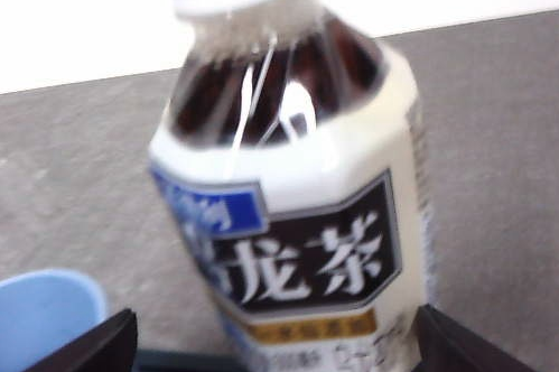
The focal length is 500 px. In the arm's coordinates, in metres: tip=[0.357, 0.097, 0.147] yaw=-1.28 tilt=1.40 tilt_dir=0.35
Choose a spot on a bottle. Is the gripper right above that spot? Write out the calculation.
Bottle: pixel (286, 150)
Spot straight below the gripper: (280, 323)
Error right in the picture: about 0.015 m
Error up in the picture: about -0.008 m (measured in the arm's xy plane; from this camera angle, the point appears above the landing spot)
Picture right, in the arm's axes = (cos(yaw), sin(yaw)) = (cos(-1.28), sin(-1.28)) = (0.287, -0.958)
Picture up, in the arm's axes = (-sin(yaw), cos(yaw)) = (0.958, 0.287)
Move = error right * picture right + error up * picture up = 0.015 * (0.287, -0.958) + (-0.008) * (0.958, 0.287) = (-0.003, -0.017) m
New position = tip + move = (0.357, 0.097) + (-0.003, -0.017) = (0.354, 0.080) m
Length of the move = sqrt((-0.003)^2 + (-0.017)^2) = 0.017 m
Lined up (within 0.02 m)? 0.017 < 0.02, so yes
